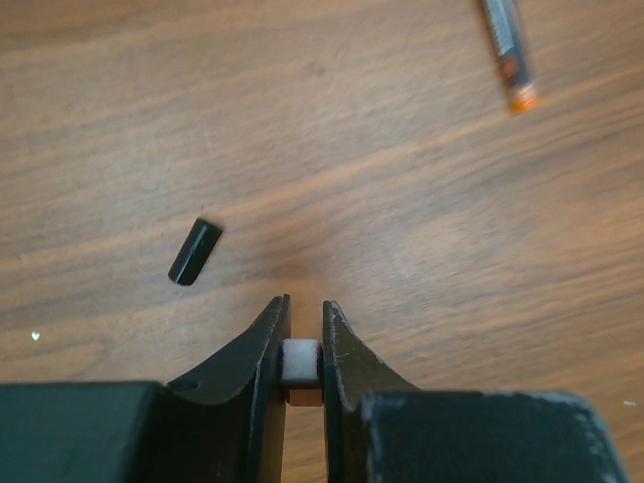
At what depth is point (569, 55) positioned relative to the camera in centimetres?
18.8

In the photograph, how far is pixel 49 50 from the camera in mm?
167

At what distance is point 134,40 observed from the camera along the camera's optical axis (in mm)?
170

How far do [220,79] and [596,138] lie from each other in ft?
0.606

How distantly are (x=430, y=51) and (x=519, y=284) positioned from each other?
123 mm

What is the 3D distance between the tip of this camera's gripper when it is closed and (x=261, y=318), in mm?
31

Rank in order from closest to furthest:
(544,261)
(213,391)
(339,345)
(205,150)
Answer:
(213,391) → (339,345) → (205,150) → (544,261)

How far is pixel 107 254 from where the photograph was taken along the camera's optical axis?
18.0 cm

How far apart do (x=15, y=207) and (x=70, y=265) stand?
0.112 ft

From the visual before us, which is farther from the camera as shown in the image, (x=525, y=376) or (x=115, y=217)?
(x=525, y=376)

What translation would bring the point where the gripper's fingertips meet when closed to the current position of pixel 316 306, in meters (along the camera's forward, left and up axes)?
(0.044, -0.002, -0.006)

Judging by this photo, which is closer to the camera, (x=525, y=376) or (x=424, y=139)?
(x=424, y=139)

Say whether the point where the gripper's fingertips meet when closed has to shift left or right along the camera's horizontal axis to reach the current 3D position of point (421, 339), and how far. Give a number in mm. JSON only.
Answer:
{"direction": "right", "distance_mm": 55}

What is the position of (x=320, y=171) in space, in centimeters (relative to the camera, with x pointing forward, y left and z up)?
(18.4, 0.4, 3.4)

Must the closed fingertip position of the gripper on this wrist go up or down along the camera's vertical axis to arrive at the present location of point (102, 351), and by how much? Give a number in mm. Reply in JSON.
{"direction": "down", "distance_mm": 27}

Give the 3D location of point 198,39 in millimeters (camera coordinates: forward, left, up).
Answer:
(172, 57, 91)

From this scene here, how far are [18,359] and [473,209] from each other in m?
0.230

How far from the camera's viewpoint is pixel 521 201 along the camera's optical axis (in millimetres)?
195

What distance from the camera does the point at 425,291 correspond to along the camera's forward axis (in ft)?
0.646

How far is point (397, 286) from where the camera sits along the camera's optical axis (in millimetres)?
195

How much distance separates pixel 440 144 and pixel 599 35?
0.094m

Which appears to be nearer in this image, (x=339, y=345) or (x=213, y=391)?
(x=213, y=391)

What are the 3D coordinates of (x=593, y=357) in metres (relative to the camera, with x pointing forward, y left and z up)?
(0.210, -0.144, -0.061)

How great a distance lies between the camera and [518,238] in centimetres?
19.8

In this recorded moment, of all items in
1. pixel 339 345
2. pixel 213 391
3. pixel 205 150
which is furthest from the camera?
pixel 205 150

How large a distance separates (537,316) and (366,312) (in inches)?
3.59

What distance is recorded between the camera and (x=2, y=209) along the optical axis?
0.570 feet
